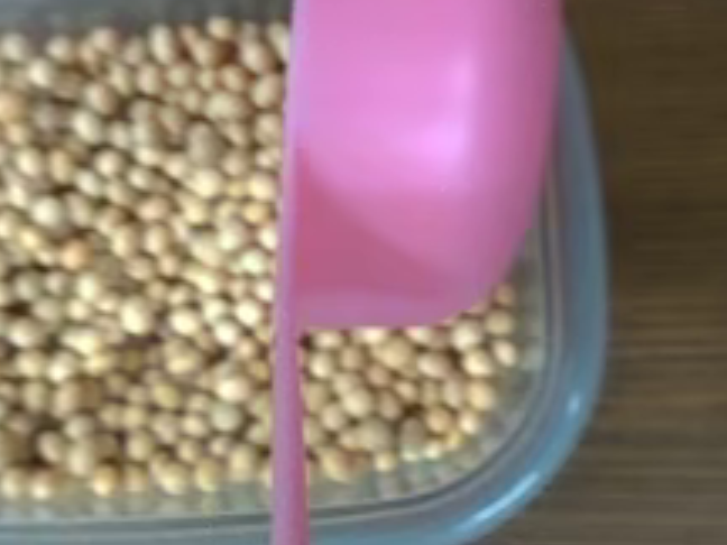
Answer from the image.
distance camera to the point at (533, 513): 254 mm
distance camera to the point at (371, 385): 216 mm
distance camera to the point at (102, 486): 214 mm
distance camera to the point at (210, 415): 221 mm
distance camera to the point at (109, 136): 227 mm
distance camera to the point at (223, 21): 218 mm
